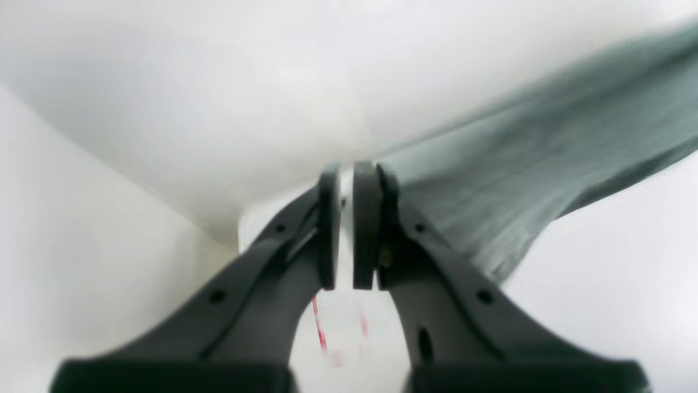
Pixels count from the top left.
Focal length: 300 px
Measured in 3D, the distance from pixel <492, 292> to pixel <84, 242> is 62 centimetres.
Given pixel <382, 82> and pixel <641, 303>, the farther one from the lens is pixel <382, 82>.
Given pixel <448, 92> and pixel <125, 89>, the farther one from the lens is pixel <448, 92>.
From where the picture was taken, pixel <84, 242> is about 47 centimetres away.
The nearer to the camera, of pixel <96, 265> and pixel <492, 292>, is pixel <492, 292>.
